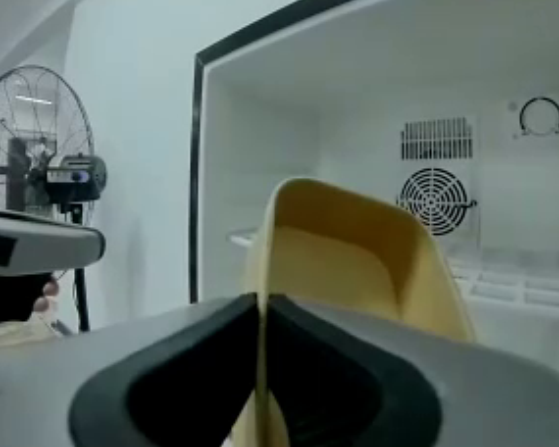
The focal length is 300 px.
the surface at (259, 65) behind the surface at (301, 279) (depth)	3.9 inches
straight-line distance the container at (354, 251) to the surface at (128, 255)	46.3 inches
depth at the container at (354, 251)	7.3 inches
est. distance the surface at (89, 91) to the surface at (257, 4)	40.3 inches
